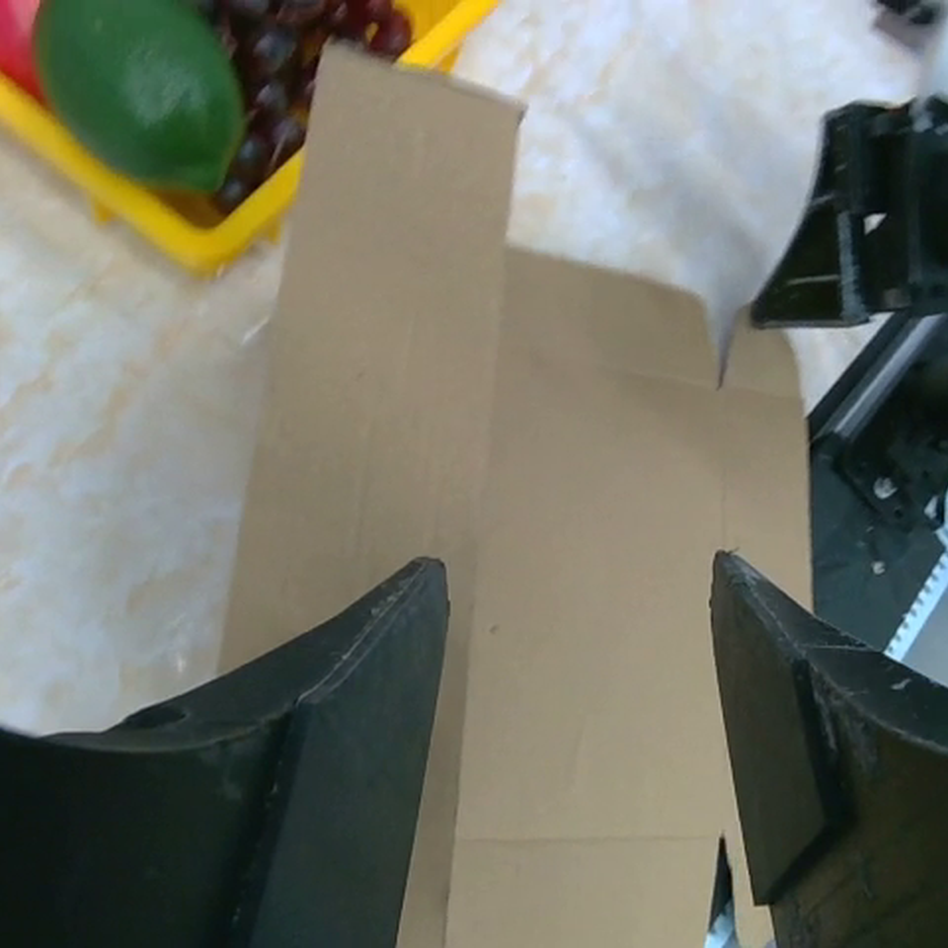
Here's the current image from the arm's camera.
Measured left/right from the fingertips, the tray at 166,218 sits 16.5 cm left.
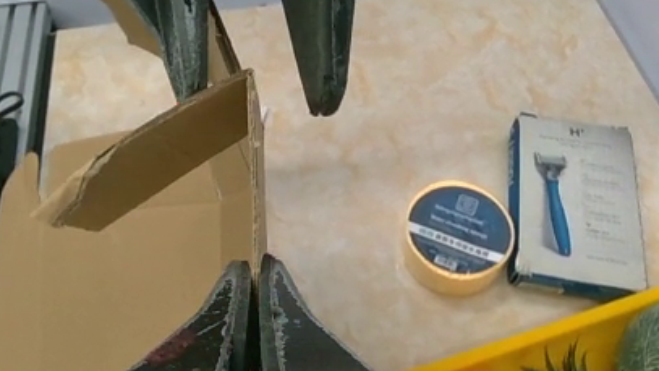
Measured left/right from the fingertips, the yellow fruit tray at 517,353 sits 20.0 cm right.
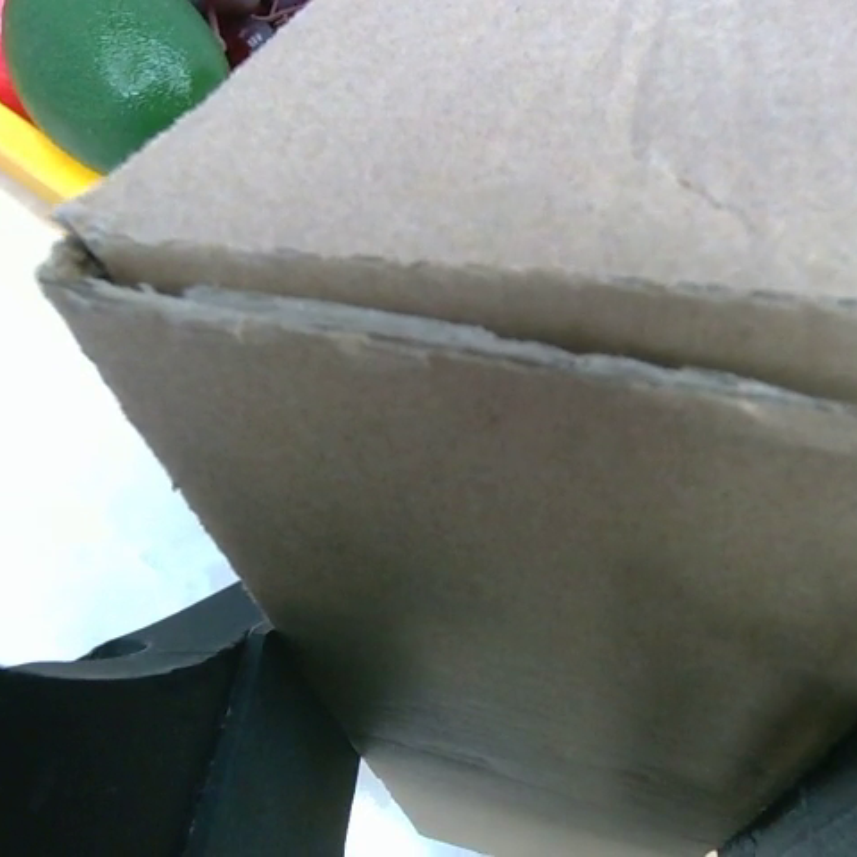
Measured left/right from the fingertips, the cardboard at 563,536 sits 0.3 cm right.
